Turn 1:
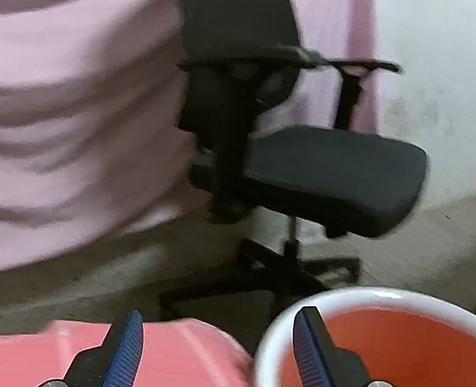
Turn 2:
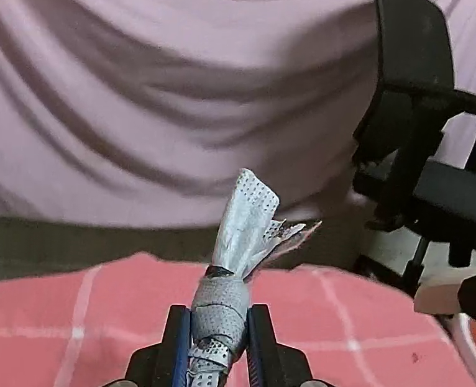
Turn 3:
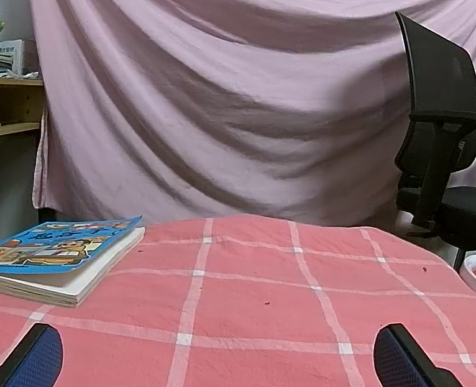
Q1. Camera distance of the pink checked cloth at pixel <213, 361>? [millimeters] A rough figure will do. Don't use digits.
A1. Two hundred fifteen millimetres.

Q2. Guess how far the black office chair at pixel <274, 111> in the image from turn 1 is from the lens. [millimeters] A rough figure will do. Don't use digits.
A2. One thousand sixty-two millimetres.

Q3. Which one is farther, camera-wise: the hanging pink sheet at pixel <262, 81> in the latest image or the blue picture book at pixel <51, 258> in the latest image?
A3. The hanging pink sheet.

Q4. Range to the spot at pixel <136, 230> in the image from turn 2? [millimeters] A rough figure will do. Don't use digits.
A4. One thousand ninety-five millimetres.

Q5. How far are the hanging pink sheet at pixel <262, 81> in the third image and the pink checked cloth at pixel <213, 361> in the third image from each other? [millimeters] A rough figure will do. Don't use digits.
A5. One thousand four millimetres.

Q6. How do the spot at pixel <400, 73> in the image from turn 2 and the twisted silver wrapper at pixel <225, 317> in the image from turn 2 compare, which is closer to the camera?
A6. The twisted silver wrapper at pixel <225, 317> in the image from turn 2.

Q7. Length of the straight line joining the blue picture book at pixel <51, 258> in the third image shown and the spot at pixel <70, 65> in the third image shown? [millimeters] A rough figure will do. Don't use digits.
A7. Nine hundred thirty-nine millimetres.

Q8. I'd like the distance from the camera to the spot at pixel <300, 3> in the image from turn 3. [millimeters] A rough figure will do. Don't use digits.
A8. One thousand eighty millimetres.

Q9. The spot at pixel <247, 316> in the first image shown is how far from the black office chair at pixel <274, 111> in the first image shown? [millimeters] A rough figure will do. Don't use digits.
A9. Five hundred eighty-one millimetres.

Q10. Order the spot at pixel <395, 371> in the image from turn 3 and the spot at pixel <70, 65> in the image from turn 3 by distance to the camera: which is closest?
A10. The spot at pixel <395, 371> in the image from turn 3.

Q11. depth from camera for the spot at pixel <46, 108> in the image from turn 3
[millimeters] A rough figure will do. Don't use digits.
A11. One thousand twenty-nine millimetres.

